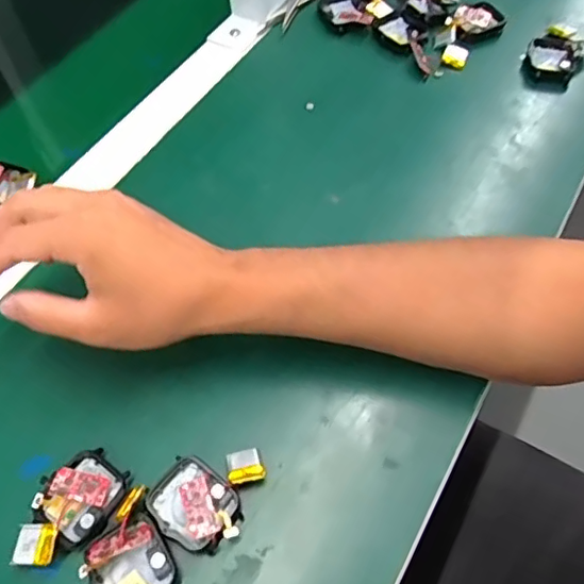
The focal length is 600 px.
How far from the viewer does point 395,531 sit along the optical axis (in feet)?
1.042

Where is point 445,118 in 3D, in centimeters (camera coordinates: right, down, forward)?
(12.1, -13.7, 47.3)

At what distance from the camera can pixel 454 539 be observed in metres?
0.581

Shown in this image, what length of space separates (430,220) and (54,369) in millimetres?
272

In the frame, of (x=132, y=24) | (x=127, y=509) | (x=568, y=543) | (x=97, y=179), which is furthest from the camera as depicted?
(x=132, y=24)

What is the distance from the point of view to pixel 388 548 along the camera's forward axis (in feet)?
1.029

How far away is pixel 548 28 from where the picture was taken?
512 mm

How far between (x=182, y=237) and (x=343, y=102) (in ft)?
0.714

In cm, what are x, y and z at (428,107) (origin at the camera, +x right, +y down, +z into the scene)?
(10.8, -14.6, 47.5)

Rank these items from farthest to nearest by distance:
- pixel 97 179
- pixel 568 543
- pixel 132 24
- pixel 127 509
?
pixel 132 24 > pixel 97 179 > pixel 568 543 > pixel 127 509

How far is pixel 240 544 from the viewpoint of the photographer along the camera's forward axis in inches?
12.56

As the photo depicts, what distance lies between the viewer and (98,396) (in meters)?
0.371

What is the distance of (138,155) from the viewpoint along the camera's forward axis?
59.1 centimetres

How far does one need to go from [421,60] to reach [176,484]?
0.383 metres

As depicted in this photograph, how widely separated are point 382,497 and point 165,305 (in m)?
0.156

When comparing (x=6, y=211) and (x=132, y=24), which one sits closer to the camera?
(x=6, y=211)

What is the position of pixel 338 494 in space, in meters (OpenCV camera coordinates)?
(0.026, 0.110, 0.329)

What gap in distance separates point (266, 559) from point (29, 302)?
0.598ft

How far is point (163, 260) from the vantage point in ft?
1.033

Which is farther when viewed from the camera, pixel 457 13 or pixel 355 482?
pixel 457 13

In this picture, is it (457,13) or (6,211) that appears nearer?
(6,211)

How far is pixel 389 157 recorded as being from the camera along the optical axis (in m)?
0.460

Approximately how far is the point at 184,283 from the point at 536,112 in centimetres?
32.9
